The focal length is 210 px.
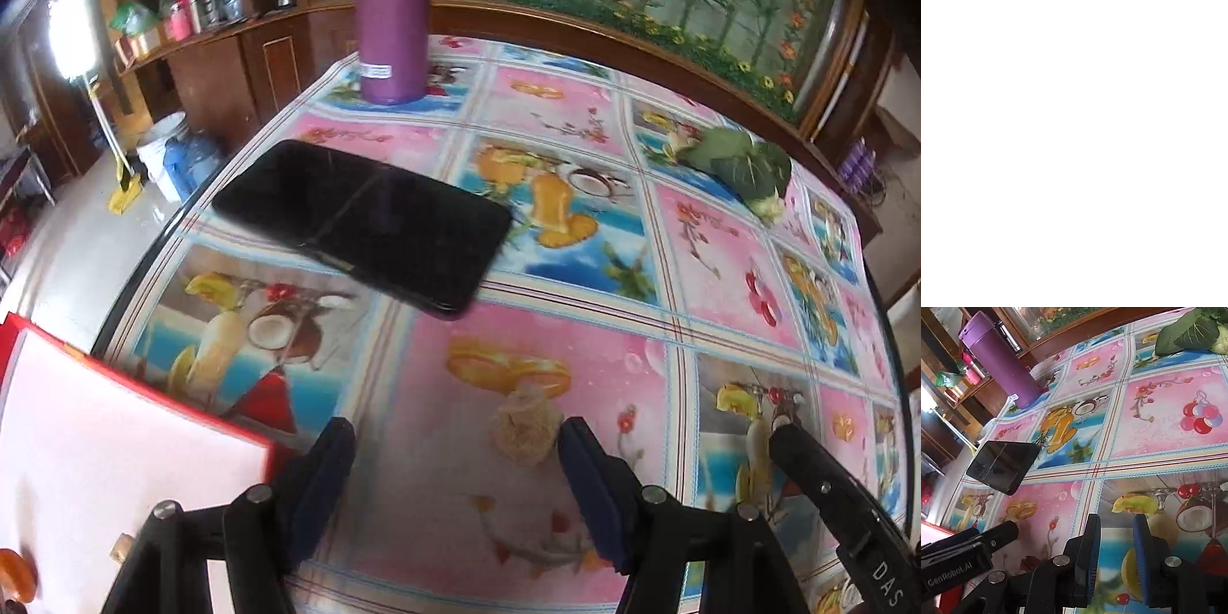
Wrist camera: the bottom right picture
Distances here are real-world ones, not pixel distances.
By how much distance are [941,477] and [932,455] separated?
482 millimetres

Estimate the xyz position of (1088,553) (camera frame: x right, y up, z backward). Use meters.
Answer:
(0.005, -0.040, -0.084)

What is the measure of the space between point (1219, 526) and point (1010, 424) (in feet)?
1.299

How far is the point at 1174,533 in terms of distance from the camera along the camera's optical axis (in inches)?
4.87

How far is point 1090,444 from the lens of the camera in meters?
0.230

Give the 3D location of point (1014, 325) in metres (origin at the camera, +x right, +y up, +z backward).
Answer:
(-0.426, 0.859, -1.149)

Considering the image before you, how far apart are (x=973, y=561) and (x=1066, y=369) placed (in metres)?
0.402

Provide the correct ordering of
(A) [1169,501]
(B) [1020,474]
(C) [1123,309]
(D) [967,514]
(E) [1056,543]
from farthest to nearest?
(C) [1123,309] > (D) [967,514] > (B) [1020,474] > (E) [1056,543] > (A) [1169,501]

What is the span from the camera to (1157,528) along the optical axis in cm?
13.3

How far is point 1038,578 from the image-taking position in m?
0.069

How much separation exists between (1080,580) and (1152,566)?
0.028 metres

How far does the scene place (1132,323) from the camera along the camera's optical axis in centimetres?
35.5

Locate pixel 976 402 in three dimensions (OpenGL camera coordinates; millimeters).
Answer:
(-1019, 582, -1959)

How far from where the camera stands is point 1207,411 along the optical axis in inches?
6.53

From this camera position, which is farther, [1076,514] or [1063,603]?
[1076,514]

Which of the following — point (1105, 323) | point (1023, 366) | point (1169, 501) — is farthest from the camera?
point (1105, 323)

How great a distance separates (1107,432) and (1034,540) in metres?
0.134

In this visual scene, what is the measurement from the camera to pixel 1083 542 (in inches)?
3.62

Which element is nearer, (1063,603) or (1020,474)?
(1063,603)

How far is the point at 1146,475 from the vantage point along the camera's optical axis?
165mm

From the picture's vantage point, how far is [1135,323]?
0.348 meters

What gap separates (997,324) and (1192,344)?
4.887 feet

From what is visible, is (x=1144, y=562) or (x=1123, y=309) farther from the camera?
(x=1123, y=309)
